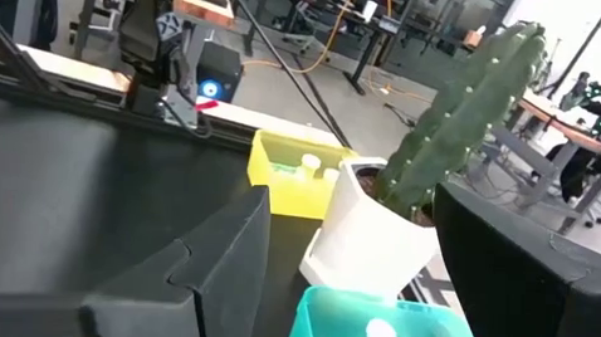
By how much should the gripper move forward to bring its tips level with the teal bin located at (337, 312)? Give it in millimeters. 209
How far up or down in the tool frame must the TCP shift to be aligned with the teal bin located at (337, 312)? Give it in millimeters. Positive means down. 238
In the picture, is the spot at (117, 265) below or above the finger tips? below
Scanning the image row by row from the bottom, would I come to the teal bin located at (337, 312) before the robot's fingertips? yes
